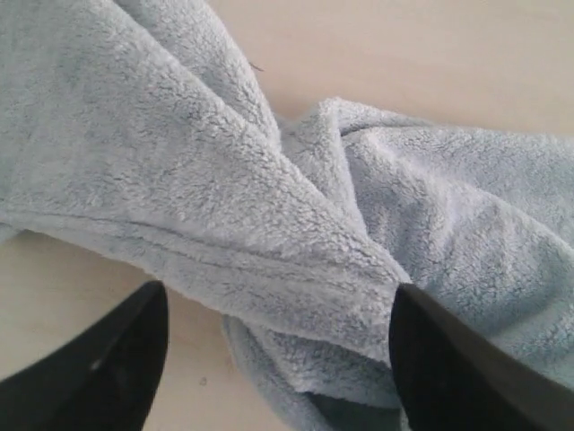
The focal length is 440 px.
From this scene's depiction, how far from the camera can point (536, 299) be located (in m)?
0.19

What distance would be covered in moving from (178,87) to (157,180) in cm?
3.7

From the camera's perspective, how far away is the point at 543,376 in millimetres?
74

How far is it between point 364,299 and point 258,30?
0.576ft

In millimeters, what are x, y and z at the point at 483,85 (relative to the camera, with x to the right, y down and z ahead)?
(120, -68, 270)

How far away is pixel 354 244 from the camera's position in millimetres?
162

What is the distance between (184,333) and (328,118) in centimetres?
13.9

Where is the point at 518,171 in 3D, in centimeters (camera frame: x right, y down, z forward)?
(12.8, -1.5, 24.5)

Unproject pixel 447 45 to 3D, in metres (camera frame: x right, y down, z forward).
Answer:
(0.099, -0.093, 0.271)

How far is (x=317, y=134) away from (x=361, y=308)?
7.4cm

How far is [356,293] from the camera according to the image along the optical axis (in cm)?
15.9

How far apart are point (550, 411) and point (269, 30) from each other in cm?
24.2

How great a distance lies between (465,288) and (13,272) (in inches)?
8.89

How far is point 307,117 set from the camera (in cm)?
19.6

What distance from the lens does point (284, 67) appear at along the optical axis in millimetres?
261

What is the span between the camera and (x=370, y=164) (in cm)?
20.3

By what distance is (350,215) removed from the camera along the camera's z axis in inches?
6.85

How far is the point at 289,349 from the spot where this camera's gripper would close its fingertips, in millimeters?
55

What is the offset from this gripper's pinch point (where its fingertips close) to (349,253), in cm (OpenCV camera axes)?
(2.4, -1.1, 4.2)

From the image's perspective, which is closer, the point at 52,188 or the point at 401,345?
the point at 401,345

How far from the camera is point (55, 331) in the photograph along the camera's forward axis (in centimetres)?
23.5

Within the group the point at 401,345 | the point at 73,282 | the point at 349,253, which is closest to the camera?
the point at 401,345

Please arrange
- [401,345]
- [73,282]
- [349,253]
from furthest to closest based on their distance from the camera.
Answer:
1. [73,282]
2. [349,253]
3. [401,345]

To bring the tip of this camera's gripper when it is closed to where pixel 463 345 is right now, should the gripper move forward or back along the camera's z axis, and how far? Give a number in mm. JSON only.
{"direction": "back", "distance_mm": 35}

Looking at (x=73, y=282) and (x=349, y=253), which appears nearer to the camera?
(x=349, y=253)

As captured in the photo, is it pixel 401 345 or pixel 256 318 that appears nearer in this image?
pixel 401 345

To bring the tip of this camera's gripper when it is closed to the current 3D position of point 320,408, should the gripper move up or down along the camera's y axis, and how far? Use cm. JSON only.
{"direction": "down", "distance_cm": 5.2}
